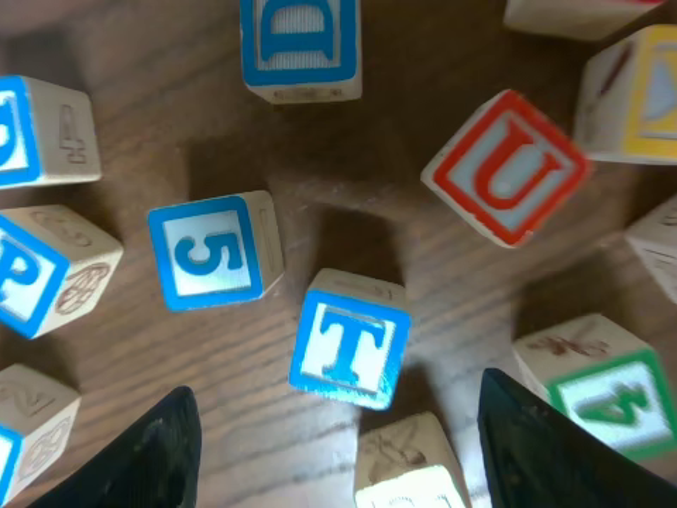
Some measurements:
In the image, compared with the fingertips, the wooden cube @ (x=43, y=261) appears higher.
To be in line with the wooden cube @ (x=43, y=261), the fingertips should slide 3 inches to the left.
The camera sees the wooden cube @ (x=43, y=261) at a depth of 5 inches.
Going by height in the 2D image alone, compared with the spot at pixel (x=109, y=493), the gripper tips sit higher.
